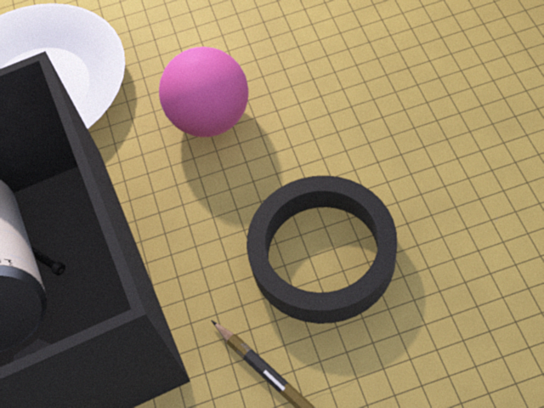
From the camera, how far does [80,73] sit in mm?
635

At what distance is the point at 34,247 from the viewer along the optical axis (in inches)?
22.03

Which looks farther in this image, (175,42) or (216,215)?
(175,42)

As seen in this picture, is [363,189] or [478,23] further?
[478,23]

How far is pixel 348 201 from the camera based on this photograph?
536mm

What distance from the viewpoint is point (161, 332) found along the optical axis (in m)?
0.446

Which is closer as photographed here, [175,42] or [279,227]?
[279,227]

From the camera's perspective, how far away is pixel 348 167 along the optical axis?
57.0 centimetres

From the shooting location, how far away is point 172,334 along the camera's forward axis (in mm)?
519

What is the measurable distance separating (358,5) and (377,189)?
179 mm

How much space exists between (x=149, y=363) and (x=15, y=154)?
0.651 feet

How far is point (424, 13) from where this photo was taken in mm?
635

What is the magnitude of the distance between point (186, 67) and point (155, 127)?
0.076 metres

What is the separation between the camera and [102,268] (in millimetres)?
546

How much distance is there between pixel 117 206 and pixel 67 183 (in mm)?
75

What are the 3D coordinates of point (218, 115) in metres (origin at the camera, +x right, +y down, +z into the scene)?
(-0.038, -0.064, 0.552)

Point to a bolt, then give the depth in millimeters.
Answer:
(49, 263), 544 millimeters

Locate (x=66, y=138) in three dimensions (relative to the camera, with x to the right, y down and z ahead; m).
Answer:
(-0.149, -0.047, 0.561)
